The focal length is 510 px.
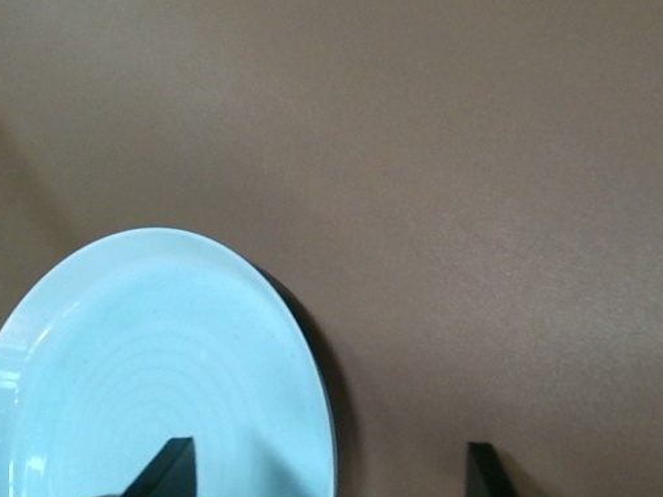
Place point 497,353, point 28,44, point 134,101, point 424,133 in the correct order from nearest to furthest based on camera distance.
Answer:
point 497,353, point 424,133, point 134,101, point 28,44

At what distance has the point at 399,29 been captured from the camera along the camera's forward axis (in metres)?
0.20

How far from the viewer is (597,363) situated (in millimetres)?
142

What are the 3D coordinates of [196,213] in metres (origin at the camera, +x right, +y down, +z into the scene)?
(-0.058, -0.015, 0.227)

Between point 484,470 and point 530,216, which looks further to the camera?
point 530,216

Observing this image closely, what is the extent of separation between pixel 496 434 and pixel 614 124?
0.344 feet

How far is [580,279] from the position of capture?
5.91 inches

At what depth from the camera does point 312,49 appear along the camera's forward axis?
0.22 meters

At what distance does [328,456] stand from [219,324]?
0.07m

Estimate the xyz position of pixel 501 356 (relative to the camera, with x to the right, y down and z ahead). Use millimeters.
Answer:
(53, 34, 155)

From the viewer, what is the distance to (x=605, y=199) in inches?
6.02

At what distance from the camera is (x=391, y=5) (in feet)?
0.68

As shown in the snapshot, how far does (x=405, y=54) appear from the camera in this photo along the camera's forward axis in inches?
7.84

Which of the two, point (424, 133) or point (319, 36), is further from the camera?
point (319, 36)

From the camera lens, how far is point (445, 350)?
0.16m

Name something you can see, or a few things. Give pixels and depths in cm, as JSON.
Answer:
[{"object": "plate", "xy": [142, 402], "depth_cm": 21.0}]

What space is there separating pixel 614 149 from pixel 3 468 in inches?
10.86

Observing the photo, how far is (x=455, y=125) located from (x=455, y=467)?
116 mm
